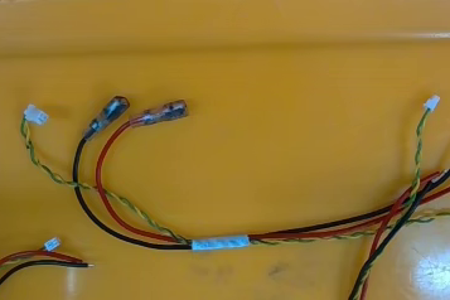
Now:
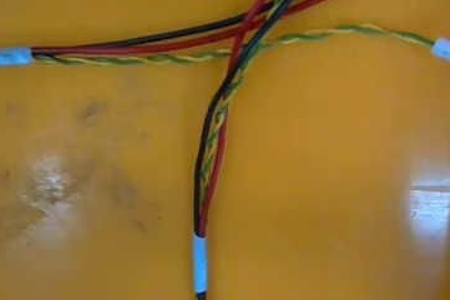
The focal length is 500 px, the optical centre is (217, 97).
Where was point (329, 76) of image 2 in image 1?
[433, 242]
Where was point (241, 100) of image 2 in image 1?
[377, 259]
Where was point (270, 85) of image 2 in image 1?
[396, 249]
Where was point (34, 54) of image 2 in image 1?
[250, 240]
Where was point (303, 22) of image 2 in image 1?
[418, 212]
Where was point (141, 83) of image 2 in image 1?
[313, 252]
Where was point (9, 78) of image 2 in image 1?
[225, 253]
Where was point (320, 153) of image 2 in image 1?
[426, 289]
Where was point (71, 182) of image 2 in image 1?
out of view
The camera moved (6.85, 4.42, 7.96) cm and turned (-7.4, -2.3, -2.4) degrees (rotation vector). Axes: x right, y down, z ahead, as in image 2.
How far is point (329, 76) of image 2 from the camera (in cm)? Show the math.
Same point in image 1: (433, 242)
Lens distortion: small
With the camera's turn undone = (433, 242) rotated by (7.4, 2.3, 2.4) degrees = (445, 185)
Shift in x = 445 − 329 = 116 px
Pixels from centre = 445 − 217 = 228 px
Depth = (focal length × move right − pixels from centre × move ahead) ÷ shift = (500 × 6.85 − 228 × 7.96) ÷ 116 = (3425 − 1814.88) ÷ 116 = 1610.12 ÷ 116 = 13.9 cm
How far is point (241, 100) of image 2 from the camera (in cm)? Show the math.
Same point in image 1: (377, 259)
Lens distortion: small
With the camera's turn undone = (377, 259) rotated by (7.4, 2.3, 2.4) degrees = (388, 199)
Shift in x = 388 − 241 = 147 px
Pixels from centre = 388 − 217 = 171 px
Depth = (focal length × move right − pixels from centre × move ahead) ÷ shift = (500 × 6.85 − 171 × 7.96) ÷ 147 = (3425 − 1361.16) ÷ 147 = 2063.84 ÷ 147 = 14.0 cm
